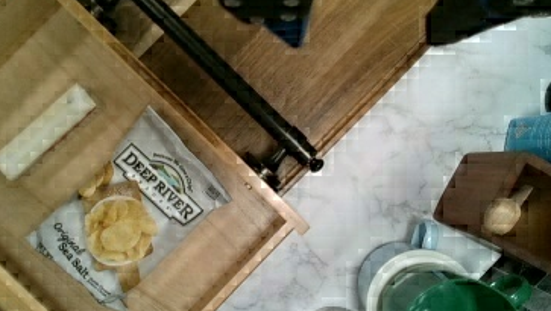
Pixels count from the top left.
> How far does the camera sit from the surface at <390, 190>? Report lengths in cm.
54.3
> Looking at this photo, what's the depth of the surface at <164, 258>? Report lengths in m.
0.508
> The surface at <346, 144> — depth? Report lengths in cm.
54.3
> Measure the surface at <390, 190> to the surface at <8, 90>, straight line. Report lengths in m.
0.436
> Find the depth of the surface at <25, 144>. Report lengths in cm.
47.2
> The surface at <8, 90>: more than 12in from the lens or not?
yes
